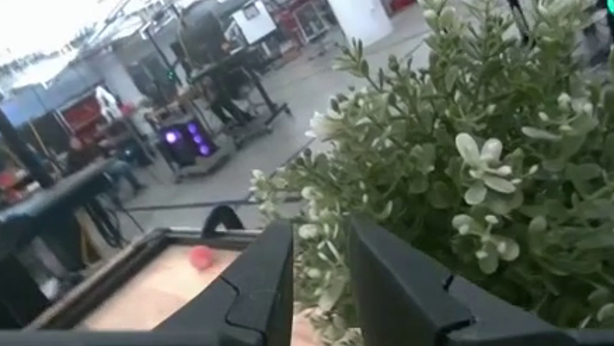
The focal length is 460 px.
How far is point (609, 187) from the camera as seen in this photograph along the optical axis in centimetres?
13.4

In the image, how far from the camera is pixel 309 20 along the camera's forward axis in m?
4.97

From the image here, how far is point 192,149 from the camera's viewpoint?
4.99 m

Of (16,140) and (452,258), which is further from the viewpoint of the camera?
(16,140)

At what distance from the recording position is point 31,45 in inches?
161.47

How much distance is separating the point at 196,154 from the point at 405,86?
5015mm

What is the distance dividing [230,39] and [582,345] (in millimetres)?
5087

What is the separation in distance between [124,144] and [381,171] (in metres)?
5.06

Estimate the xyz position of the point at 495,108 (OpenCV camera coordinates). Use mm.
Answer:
(60, -21, 149)

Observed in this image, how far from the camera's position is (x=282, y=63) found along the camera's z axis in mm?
5031

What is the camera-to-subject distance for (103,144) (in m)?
4.75

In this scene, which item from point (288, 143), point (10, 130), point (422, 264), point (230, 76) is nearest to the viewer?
point (422, 264)

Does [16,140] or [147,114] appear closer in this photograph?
[16,140]

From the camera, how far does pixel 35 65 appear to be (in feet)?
13.73

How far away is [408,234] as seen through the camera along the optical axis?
15.0 centimetres

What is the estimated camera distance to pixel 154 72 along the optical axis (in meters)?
4.70

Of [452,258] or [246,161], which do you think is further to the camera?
[246,161]

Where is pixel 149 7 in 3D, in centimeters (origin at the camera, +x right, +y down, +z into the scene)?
(-162.4, -170.1, 451.0)

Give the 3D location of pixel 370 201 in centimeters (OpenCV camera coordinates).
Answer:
(2.1, 0.9, 15.8)

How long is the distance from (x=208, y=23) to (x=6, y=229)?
4538mm

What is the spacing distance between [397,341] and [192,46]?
5.01 meters

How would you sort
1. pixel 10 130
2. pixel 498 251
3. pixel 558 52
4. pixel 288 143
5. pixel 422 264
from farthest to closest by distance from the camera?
pixel 288 143 > pixel 10 130 > pixel 558 52 > pixel 498 251 > pixel 422 264

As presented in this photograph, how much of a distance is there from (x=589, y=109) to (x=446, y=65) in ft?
0.15
